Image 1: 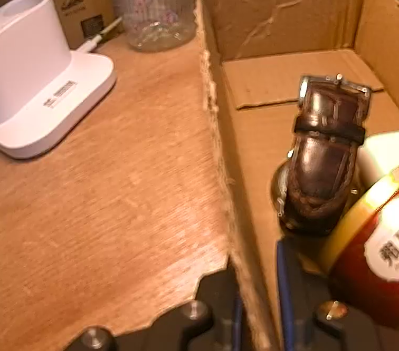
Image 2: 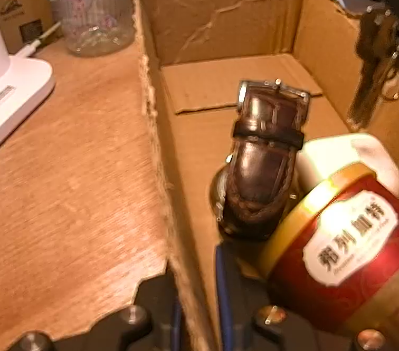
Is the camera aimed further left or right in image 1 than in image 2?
left
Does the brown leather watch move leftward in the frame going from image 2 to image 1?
no
